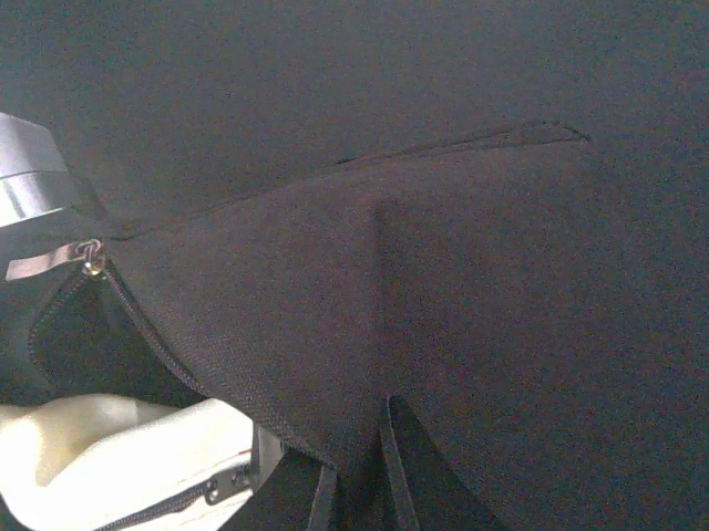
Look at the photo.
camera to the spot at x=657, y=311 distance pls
The spot at x=657, y=311 appears at a camera distance of 38.4cm.
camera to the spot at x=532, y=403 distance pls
The spot at x=532, y=403 appears at a camera distance of 33.2cm.
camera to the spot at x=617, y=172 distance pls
The spot at x=617, y=172 appears at a camera distance of 41.8cm.
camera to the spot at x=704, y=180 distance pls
The spot at x=704, y=180 appears at a camera distance of 40.5cm.
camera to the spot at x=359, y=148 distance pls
The spot at x=359, y=148 appears at a camera distance of 40.0cm.
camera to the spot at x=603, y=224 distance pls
The spot at x=603, y=224 appears at a camera distance of 41.3cm.
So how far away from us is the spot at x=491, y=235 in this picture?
From the lens, the spot at x=491, y=235 is about 37.3cm away.
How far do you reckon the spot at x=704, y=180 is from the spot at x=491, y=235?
The distance separating the spot at x=704, y=180 and the spot at x=491, y=235 is roughly 22.2cm.
